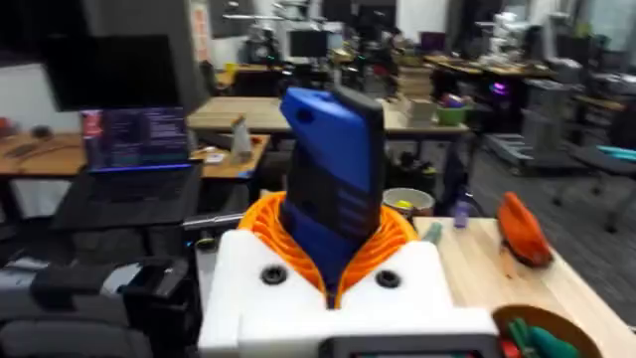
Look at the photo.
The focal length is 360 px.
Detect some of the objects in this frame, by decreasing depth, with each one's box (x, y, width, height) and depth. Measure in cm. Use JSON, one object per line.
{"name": "black monitor", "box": [420, 32, 26, 22], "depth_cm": 587.2}
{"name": "black monitor", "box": [289, 30, 40, 28], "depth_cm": 443.7}
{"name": "black monitor", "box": [522, 26, 23, 35], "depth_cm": 426.3}
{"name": "black monitor", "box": [556, 34, 35, 32], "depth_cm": 375.4}
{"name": "green box", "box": [436, 106, 34, 20], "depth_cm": 214.2}
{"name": "black monitor", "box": [42, 35, 139, 75], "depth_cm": 164.9}
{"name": "black laptop", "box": [53, 107, 148, 123], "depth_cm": 110.8}
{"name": "white bucket", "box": [383, 188, 52, 28], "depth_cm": 105.6}
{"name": "purple bottle", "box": [454, 189, 18, 40], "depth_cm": 94.0}
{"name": "orange pouch", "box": [498, 192, 54, 75], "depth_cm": 83.3}
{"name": "brown bowl", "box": [493, 304, 109, 54], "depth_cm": 53.9}

